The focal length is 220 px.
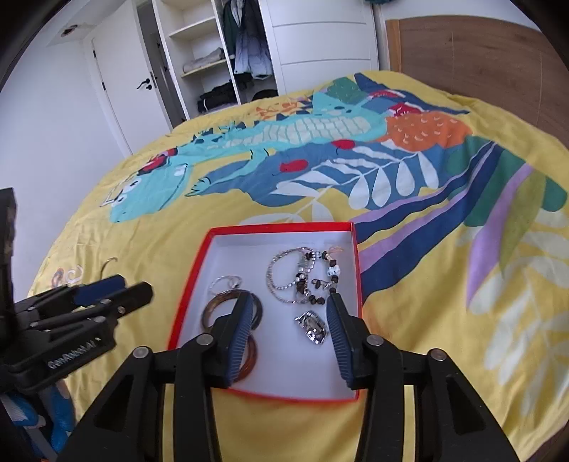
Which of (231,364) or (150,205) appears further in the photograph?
(150,205)

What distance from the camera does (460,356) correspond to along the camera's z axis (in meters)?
0.15

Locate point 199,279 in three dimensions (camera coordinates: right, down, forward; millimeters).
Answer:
(-121, 49, 275)

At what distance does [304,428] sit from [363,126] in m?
0.66

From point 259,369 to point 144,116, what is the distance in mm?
2164

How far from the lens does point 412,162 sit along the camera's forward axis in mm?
367

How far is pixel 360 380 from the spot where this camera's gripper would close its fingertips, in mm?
70

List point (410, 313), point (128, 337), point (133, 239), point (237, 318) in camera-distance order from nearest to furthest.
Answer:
point (237, 318) → point (410, 313) → point (128, 337) → point (133, 239)

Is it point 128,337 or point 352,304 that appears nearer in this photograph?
point 352,304

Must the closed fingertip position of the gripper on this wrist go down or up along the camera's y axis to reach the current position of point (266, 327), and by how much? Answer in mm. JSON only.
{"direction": "down", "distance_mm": 59}

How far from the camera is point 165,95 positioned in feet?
4.36

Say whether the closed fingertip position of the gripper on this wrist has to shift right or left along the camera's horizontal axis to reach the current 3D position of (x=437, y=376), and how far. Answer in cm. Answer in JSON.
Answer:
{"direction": "right", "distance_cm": 5.1}

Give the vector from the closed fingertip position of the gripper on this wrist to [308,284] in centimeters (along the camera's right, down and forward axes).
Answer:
(2.2, 1.3, 13.3)

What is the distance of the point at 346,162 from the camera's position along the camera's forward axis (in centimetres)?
41.5

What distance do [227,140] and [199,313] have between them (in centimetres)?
58.4

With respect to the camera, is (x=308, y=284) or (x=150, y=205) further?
(x=150, y=205)

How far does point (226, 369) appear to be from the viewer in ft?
0.22

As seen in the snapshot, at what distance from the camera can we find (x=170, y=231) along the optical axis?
381 millimetres

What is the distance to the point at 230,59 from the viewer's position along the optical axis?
1057 mm

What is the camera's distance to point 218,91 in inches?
49.69

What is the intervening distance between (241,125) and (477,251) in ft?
2.66

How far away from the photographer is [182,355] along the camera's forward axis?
2.61 inches

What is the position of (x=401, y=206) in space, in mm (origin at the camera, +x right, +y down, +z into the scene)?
(170, -56, 302)

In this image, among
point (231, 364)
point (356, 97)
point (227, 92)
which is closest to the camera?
point (231, 364)

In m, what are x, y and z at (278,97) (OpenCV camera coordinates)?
(-0.059, -0.750, 0.958)

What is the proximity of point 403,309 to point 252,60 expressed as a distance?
5.087ft

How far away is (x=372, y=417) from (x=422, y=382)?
33mm
